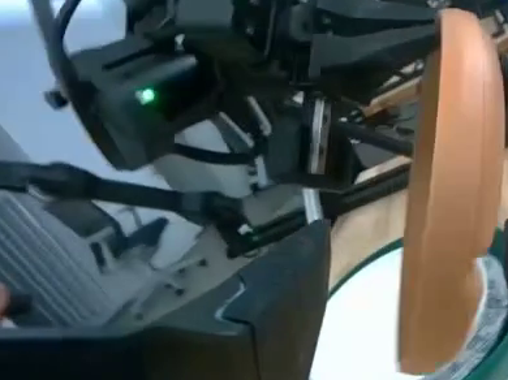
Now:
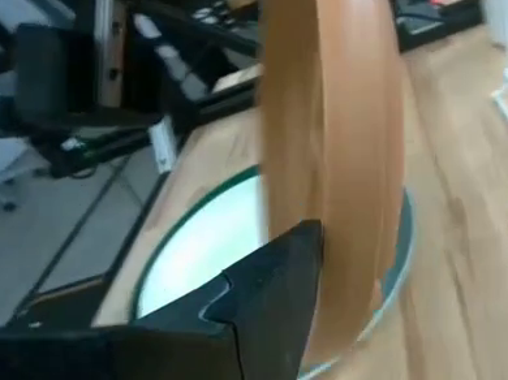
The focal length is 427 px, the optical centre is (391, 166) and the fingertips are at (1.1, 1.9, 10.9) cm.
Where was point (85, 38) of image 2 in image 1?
[306, 128]
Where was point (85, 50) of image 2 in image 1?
[307, 134]
